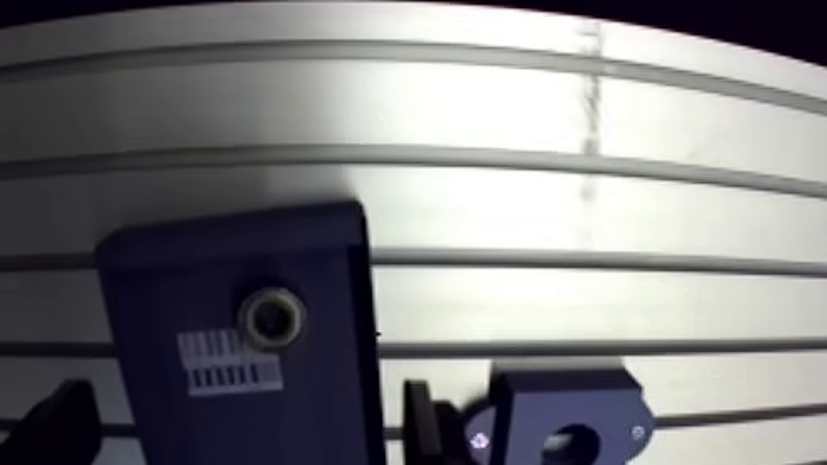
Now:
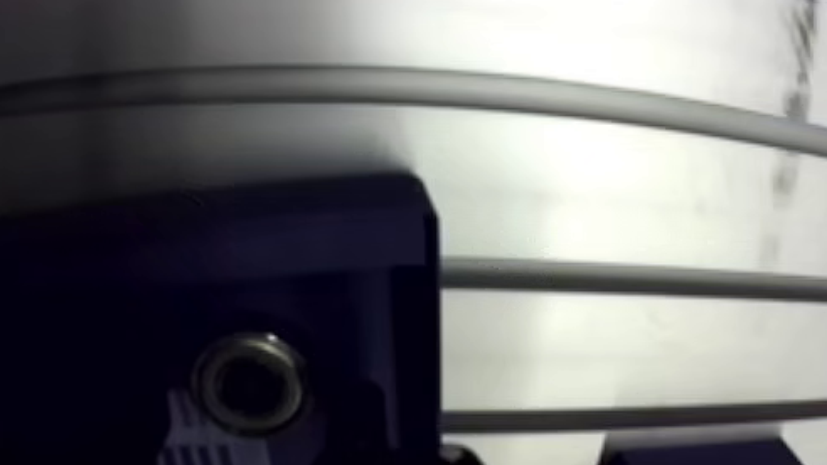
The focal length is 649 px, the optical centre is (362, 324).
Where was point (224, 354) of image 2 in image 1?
[257, 301]
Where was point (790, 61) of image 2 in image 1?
[584, 120]
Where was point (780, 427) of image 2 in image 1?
[623, 359]
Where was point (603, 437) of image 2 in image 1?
[490, 362]
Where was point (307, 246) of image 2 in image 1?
[304, 235]
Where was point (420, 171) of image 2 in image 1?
[361, 199]
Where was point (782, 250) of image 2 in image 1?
[593, 237]
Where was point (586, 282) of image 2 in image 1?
[465, 261]
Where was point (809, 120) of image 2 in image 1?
[601, 154]
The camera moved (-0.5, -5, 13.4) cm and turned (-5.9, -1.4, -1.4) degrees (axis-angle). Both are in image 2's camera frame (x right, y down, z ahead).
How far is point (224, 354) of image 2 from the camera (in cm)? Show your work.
In image 1: (257, 301)
Lens distortion: small
Without the rotation = (257, 301) rotated by (5.9, 1.4, 1.4) degrees = (274, 231)
Shift in y = 231 − 354 = -123 px
Pixels from centre = 231 − 324 = -93 px
Depth = (focal length × move down − pixels from centre × move ahead) ÷ shift = (649 × (-5) − (-93) × 13.4) ÷ (-123) = (-3245 − (-1246.2)) ÷ (-123) = -1998.8 ÷ (-123) = 16.3 cm
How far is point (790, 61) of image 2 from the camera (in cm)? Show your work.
In image 1: (584, 120)
Lens distortion: too large to triangulate
Depth ≈ 14.5 cm
